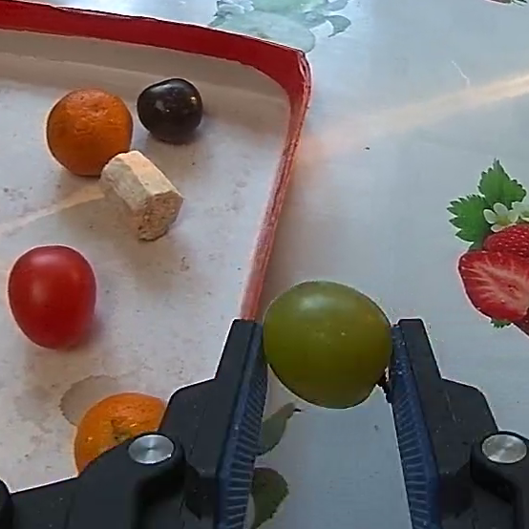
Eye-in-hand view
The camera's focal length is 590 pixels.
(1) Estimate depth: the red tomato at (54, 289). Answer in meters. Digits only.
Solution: 0.172
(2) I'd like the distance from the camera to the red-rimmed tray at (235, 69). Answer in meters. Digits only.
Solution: 0.275
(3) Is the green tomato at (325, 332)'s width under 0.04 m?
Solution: Yes
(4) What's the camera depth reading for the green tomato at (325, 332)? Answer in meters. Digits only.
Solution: 0.113
